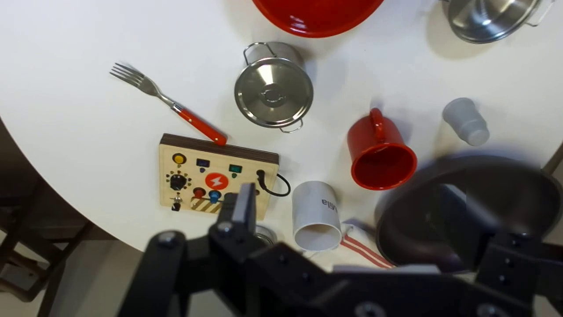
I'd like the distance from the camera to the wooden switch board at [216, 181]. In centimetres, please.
56.0 centimetres
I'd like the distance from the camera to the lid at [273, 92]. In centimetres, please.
40.4 centimetres
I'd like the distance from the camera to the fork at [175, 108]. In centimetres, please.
49.1 centimetres
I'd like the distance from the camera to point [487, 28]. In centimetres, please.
38.2 centimetres
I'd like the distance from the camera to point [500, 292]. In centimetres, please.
8.2 centimetres
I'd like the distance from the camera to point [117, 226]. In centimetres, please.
69.0 centimetres
